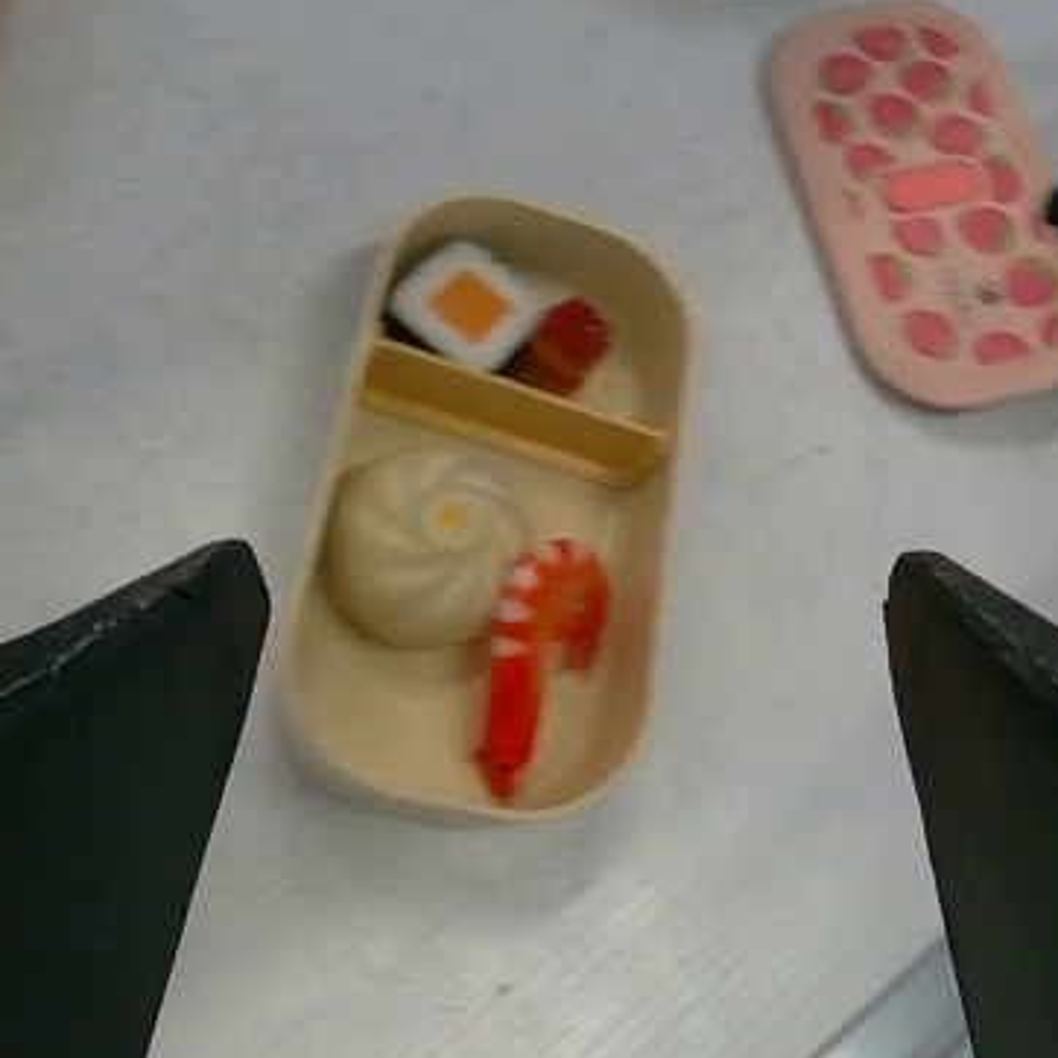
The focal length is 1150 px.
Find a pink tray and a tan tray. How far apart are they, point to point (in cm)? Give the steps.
Pink tray: at (971, 305), depth ≈ 45.3 cm
Tan tray: at (387, 720), depth ≈ 33.0 cm
Offset across the image ≈ 24.7 cm
Depth offset = 45.3 − 33.0 = 12.3 cm
Straight-line distance = √(offset across the image² + depth offset²) = √(24.7² + 12.3²) = 27.6 cm
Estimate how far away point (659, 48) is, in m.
0.475
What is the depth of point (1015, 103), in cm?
49.1
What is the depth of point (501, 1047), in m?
0.311
